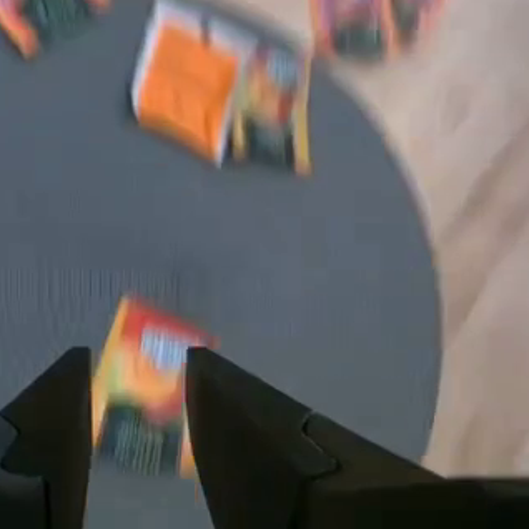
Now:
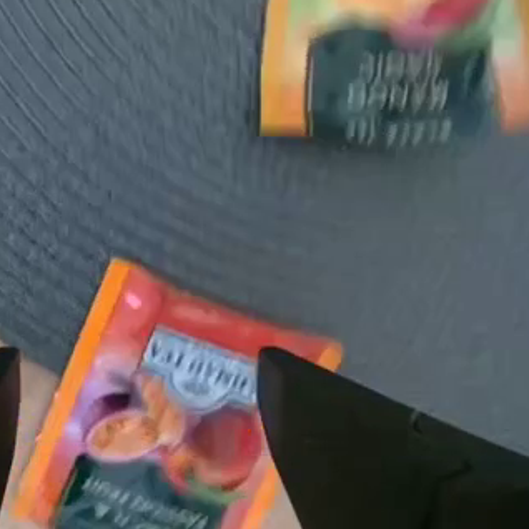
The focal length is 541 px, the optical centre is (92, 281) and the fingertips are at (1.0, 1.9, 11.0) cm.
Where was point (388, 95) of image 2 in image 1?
[136, 446]
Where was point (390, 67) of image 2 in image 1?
[138, 434]
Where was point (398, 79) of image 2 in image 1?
[141, 440]
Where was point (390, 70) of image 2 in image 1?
[138, 435]
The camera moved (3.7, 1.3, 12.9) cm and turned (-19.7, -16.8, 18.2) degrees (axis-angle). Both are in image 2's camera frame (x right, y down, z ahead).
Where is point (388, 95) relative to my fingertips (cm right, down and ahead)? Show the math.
Match in image 1: (136, 446)
Lens distortion: small
Corrected for the turn = (136, 446) rotated by (19.7, 16.8, -18.2) degrees = (321, 213)
Shift in y = 213 - 95 = 118 px
Pixels from centre = 213 - 281 = -68 px
Depth = (focal length × move down - pixels from centre × move ahead) / shift = (541 × 1.3 - (-68) × 12.9) / 118 = (703.3 - (-877.2)) / 118 = 1580.5 / 118 = 13.4 cm
Right of the camera = (x - centre x) × depth / focal length = (388 - 92) × 13.4 / 541 = 7.3 cm
Down from the camera = (y - centre y) × depth / focal length = (95 - 281) × 13.4 / 541 = -4.6 cm
Offset = (right, down, depth) - fingertips = (7.3, -4.6, 13.4) - (1.0, 1.9, 11.0) = (6.3, -6.5, 2.4) cm
If I closed now, would that point be between the fingertips? no
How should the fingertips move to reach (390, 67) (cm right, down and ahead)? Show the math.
Match in image 1: (138, 434)
Lens distortion: small
Corrected for the turn = (138, 434) rotated by (19.7, 16.8, -18.2) degrees = (320, 201)
Shift in y = 201 - 67 = 134 px
Pixels from centre = 201 - 281 = -80 px
Depth = (focal length × move down - pixels from centre × move ahead) / shift = (541 × 1.3 - (-80) × 12.9) / 134 = (703.3 - (-1032)) / 134 = 1735.3 / 134 = 12.9 cm
Right of the camera = (x - centre x) × depth / focal length = (390 - 92) × 12.9 / 541 = 7.1 cm
Down from the camera = (y - centre y) × depth / focal length = (67 - 281) × 12.9 / 541 = -5.1 cm
Offset = (right, down, depth) - fingertips = (7.1, -5.1, 12.9) - (1.0, 1.9, 11.0) = (6.1, -7.0, 1.9) cm
If I closed now, would that point be between the fingertips? no
